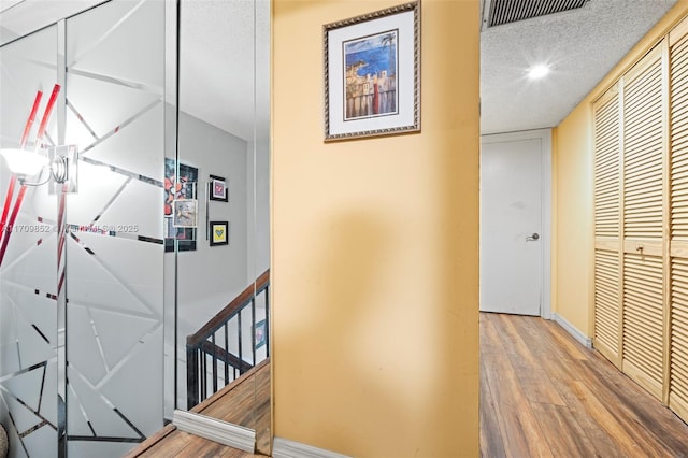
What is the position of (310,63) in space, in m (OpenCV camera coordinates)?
(-0.14, -0.67, 1.21)

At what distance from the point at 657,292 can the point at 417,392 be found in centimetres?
187

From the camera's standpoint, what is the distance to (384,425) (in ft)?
3.62

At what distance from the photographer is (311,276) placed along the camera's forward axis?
1215 millimetres

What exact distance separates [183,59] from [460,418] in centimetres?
198

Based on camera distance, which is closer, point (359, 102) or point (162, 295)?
point (359, 102)

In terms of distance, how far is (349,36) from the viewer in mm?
1132

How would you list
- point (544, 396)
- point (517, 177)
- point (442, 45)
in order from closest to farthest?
point (442, 45) → point (544, 396) → point (517, 177)

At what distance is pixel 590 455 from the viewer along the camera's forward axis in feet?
4.55

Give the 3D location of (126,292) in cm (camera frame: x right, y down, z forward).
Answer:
(-116, 34, 158)

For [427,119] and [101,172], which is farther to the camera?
[101,172]

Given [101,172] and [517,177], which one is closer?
[101,172]

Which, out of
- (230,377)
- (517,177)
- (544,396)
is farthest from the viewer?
(517,177)

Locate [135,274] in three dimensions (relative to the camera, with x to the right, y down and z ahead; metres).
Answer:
(-1.09, 0.24, 1.55)

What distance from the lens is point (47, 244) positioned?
5.73ft

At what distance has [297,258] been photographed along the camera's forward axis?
1.24m

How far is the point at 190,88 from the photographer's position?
1489 mm

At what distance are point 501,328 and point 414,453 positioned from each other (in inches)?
98.7

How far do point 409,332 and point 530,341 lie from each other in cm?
239

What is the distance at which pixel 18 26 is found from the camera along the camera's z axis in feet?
6.04

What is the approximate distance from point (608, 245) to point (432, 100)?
2362 millimetres

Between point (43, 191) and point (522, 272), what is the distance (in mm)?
4391

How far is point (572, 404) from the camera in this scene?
69.9 inches
